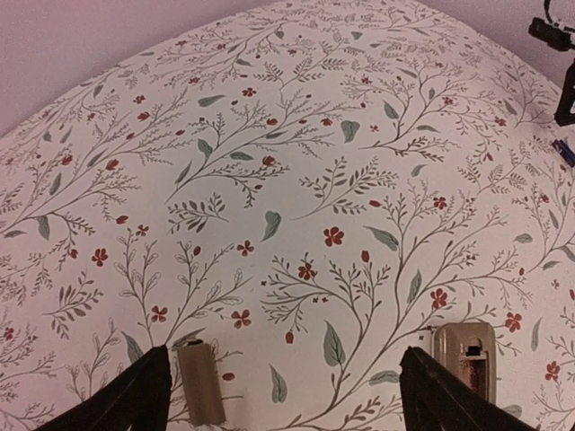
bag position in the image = can't see any bag
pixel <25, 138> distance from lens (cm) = 32.3
